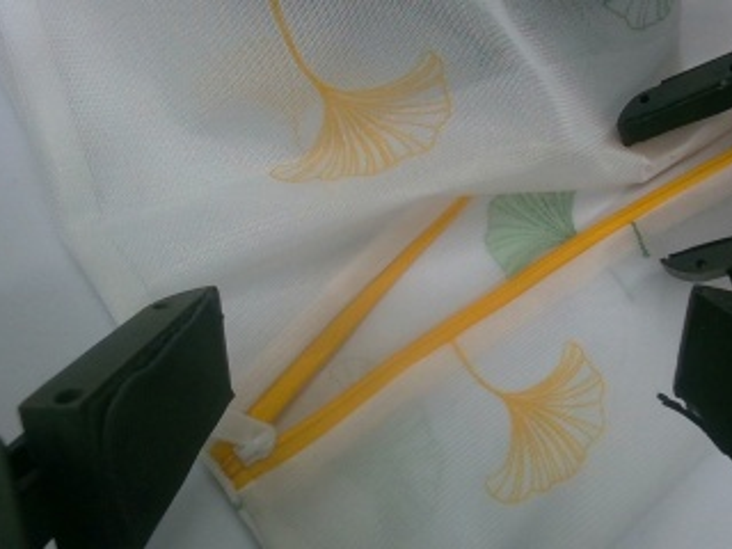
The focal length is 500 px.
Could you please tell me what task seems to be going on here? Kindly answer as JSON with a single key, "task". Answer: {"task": "opening or closing a zippered bag"}
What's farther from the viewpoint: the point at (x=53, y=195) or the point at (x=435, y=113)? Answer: the point at (x=435, y=113)
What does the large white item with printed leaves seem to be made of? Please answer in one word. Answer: Fabric
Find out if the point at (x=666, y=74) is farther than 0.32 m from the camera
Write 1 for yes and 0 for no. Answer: 0
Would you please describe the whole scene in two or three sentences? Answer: A white, mesh-like zippered bag printed with yellow and green ginkgo leaves lies on a pale surface. Its yellow zipper is partly open, with the two sides meeting near the lower left. Dark gripper parts reach in from the left and right edges of the view.
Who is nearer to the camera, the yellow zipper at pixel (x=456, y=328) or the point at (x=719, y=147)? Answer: the yellow zipper at pixel (x=456, y=328)
